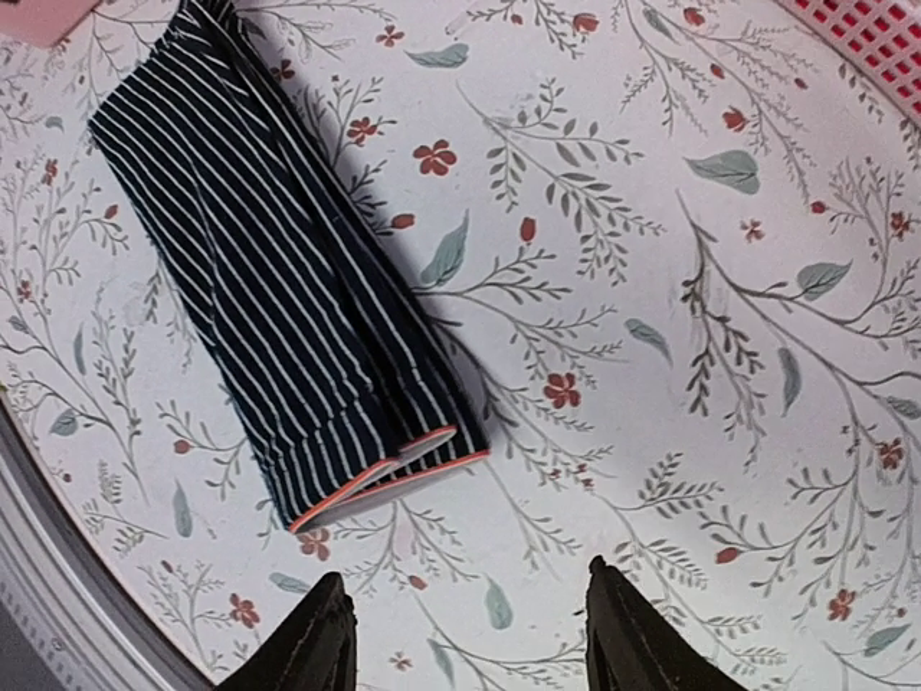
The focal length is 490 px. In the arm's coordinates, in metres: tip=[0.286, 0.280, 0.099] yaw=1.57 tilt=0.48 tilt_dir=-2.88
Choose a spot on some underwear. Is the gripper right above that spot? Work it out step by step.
Underwear: pixel (281, 274)
Where the gripper would land: (501, 483)
Gap right in the picture ≈ -0.078 m
Gap up in the picture ≈ 0.081 m
Picture right, in the arm's axes = (cos(yaw), sin(yaw)) = (cos(1.57), sin(1.57)) = (0.001, 1.000)
Picture up, in the arm's axes = (-sin(yaw), cos(yaw)) = (-1.000, 0.001)
Move = gap right × picture right + gap up × picture up = -0.078 × (0.001, 1.000) + 0.081 × (-1.000, 0.001) = (-0.081, -0.078) m
Goal = tip + move = (0.286, 0.280) + (-0.081, -0.078) = (0.205, 0.202) m
Distance to move = √((-0.081)² + (-0.078)²) = 0.112 m
Lined up (within 0.02 m)? 0.112 ≥ 0.02, so no
